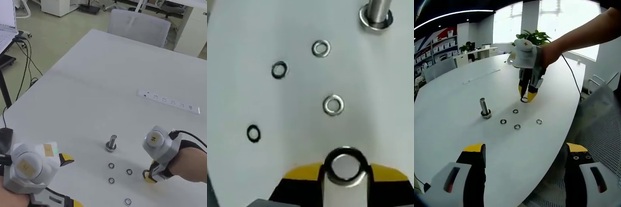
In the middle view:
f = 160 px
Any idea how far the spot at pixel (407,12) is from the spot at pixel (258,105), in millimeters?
approx. 202 mm
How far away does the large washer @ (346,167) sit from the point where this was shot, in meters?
approx. 0.136 m
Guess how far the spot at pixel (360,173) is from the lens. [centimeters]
approx. 11.8 cm
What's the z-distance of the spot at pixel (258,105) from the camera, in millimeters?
approx. 168 mm
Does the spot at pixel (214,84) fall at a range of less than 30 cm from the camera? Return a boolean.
true
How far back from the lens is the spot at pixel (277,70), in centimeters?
approx. 16.7 cm
